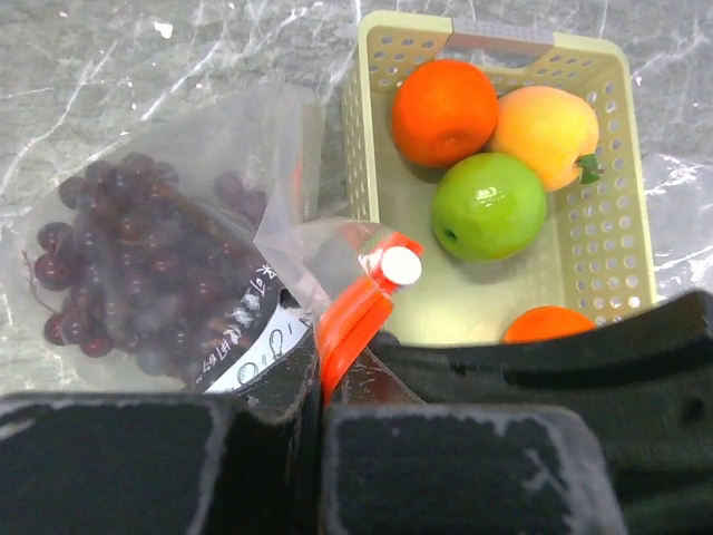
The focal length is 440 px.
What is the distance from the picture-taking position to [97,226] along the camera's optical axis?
256 millimetres

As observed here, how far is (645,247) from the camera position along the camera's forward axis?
30.6 centimetres

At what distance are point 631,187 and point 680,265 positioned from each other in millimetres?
169

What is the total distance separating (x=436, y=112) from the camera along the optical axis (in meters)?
0.29

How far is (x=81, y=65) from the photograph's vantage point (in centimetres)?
29.3

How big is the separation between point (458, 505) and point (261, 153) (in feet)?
1.03

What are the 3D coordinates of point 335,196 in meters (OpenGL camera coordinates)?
(-0.015, 0.056, -0.334)

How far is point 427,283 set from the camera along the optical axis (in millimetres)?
346

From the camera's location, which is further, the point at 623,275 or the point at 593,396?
the point at 623,275

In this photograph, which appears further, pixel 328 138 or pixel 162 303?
pixel 328 138

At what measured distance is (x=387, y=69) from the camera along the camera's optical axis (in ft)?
1.04

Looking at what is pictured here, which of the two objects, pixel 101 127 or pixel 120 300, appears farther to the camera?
pixel 101 127

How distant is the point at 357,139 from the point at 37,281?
0.709ft

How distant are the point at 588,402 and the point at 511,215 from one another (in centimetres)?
20.2

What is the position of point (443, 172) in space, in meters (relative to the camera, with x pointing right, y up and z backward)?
(0.073, 0.081, -0.358)

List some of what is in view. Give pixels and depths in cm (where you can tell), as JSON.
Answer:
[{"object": "round white slider", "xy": [399, 265], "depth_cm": 16.8}, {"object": "smooth yellow-orange fruit", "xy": [544, 134], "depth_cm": 30.7}, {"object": "zip-top bag", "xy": [240, 145], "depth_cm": 31.6}, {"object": "zipper", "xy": [354, 315]}, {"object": "pale yellow-green plastic basket", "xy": [624, 212], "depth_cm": 32.0}, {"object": "grey marbled table", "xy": [167, 67], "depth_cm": 30.8}]

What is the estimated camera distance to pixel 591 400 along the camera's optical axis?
109 millimetres

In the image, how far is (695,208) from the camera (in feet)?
1.43
